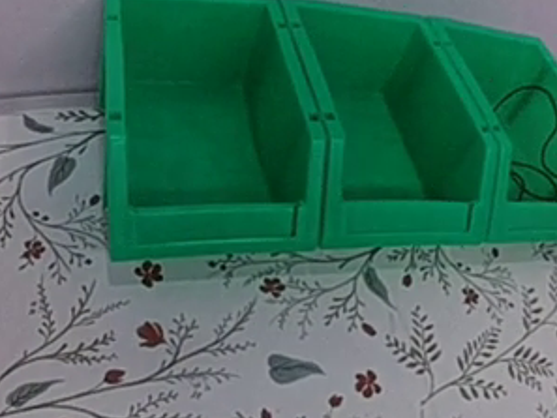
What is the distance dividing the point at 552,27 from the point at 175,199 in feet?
1.293

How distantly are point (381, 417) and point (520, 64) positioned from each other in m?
0.326

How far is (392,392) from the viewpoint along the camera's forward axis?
357 millimetres

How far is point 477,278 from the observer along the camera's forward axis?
429mm

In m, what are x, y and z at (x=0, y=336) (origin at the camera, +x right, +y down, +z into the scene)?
(-0.151, 0.066, 0.319)

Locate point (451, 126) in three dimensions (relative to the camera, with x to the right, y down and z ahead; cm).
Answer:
(11.8, -5.8, 42.9)

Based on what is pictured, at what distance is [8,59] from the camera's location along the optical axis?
0.424 metres

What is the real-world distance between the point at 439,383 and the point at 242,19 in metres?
0.274

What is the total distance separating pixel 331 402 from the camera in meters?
0.344

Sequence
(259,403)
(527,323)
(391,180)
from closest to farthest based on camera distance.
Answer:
(259,403)
(527,323)
(391,180)

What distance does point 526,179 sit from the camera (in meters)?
0.510

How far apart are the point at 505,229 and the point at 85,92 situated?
32.1 centimetres

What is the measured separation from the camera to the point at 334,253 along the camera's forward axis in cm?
41.0

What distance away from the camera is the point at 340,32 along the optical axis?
459 millimetres

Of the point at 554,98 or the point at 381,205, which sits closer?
the point at 381,205

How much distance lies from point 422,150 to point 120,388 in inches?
10.75

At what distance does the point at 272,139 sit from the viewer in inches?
16.12

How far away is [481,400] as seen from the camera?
1.207 feet

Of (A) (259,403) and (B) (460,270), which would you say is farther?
(B) (460,270)

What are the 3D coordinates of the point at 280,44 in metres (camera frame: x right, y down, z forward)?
(0.001, -0.106, 0.402)

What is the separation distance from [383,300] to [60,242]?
202 mm

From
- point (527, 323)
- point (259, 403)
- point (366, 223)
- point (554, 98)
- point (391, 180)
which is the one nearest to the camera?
point (259, 403)
